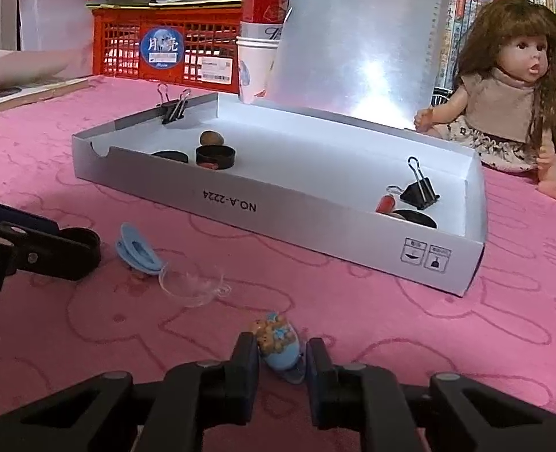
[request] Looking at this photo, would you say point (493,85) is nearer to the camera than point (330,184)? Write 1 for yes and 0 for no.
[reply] 0
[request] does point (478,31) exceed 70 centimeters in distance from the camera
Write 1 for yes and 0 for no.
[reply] 0
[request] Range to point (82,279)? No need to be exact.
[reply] 21 centimeters
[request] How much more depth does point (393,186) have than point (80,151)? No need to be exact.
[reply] 6 centimeters
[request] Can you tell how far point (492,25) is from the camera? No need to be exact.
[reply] 41 centimeters
